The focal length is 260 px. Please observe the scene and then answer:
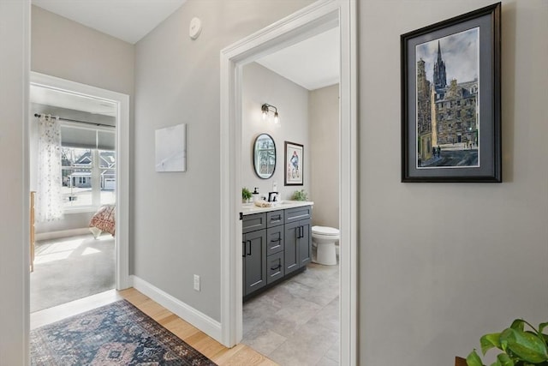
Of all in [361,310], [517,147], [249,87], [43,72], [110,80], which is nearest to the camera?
[517,147]

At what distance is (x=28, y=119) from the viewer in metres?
1.21

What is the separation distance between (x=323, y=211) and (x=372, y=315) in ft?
9.94

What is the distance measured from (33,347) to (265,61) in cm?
354

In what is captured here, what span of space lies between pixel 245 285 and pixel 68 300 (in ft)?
6.00

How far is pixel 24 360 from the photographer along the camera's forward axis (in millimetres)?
1174

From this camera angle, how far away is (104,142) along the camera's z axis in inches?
237

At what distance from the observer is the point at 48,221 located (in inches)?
201

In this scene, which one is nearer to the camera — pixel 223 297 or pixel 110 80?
pixel 223 297

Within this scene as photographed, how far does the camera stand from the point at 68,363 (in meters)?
1.72

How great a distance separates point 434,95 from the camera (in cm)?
105

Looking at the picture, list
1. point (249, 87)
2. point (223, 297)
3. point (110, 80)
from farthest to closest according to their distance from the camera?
1. point (249, 87)
2. point (110, 80)
3. point (223, 297)

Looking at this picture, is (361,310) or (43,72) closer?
(361,310)

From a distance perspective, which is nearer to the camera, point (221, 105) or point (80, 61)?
point (221, 105)

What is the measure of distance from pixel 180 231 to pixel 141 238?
0.79m

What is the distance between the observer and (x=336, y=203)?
4062 millimetres

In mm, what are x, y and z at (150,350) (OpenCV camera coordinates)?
(-896, 1209, 1851)

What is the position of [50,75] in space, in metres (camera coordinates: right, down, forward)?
(-2.05, -0.98, 2.35)

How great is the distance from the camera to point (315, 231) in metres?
3.61

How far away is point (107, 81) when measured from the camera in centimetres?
272

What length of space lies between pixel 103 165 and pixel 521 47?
7144 mm

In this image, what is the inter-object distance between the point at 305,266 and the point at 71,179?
5413 mm

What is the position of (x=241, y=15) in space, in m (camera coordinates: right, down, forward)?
(-0.23, -1.18, 1.81)
